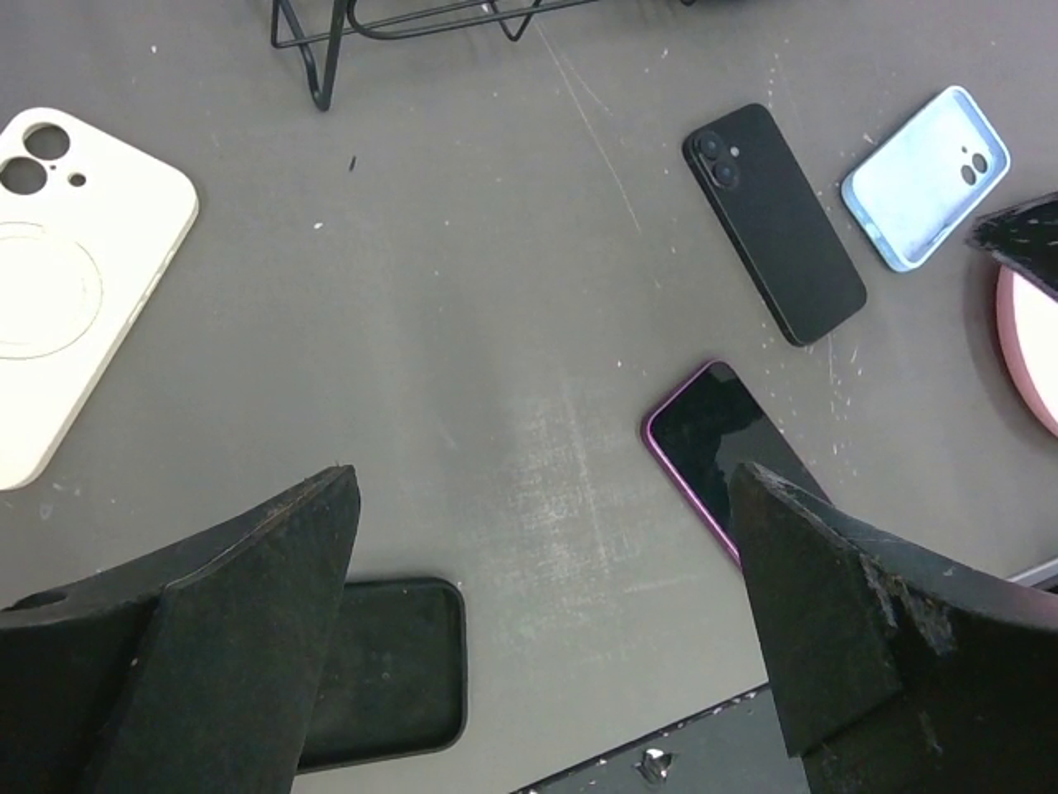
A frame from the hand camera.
Q1. If you counted objects on each side of the photo's vertical midline, which side's count, right or left, would include the light blue case at (x=910, y=197)?
A1. right

Q2. If I flick the light blue case at (x=910, y=197) sideways toward whichever left-or-right border of the image is closest, does it go left or right?
A2. right

Q3. For someone standing in front of the camera and facing it, is the phone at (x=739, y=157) to their right or left?
A3. left

Q4. Is it false that the phone sits left of the photo's centre?
A4. yes

